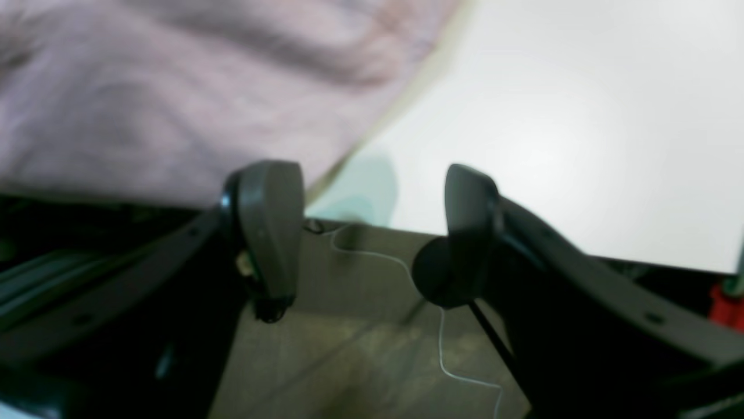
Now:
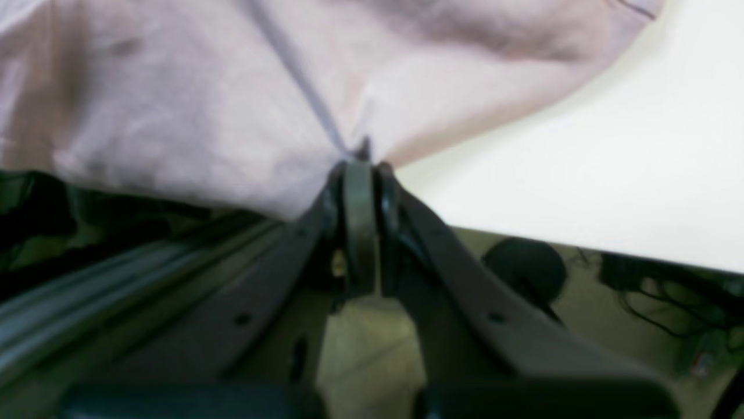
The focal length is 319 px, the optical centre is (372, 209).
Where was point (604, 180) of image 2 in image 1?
[413, 181]
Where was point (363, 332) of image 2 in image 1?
[306, 339]
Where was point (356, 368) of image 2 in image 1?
[299, 376]
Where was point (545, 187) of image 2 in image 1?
[373, 186]
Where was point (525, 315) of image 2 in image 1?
on the gripper
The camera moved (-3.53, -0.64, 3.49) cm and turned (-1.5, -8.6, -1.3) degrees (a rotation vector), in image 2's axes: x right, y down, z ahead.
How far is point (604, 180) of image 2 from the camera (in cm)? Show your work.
In image 1: (413, 181)
Lens distortion: small
With the camera's turn undone = (413, 181) rotated by (1.5, 8.6, 1.3) degrees = (464, 173)
Parallax in x = 464 - 604 = -140 px
Pixels from centre = 464 - 372 = 92 px
Depth = (focal length · move right - pixels from centre · move ahead) / parallax = (319 · (-3.53) - 92 · 3.49) / (-140) = (-1126.07 - 321.08) / (-140) = -1447.15 / (-140) = 10.3 cm
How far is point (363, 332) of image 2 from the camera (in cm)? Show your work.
In image 1: (306, 339)
Lens distortion: small
With the camera's turn undone = (306, 339) rotated by (1.5, 8.6, 1.3) degrees = (352, 326)
Parallax in x = 352 - 363 = -11 px
Pixels from centre = 352 - 372 = -20 px
Depth = (focal length · move right - pixels from centre · move ahead) / parallax = (319 · (-3.53) - (-20) · 3.49) / (-11) = (-1126.07 - (-69.8)) / (-11) = -1056.27 / (-11) = 96.0 cm
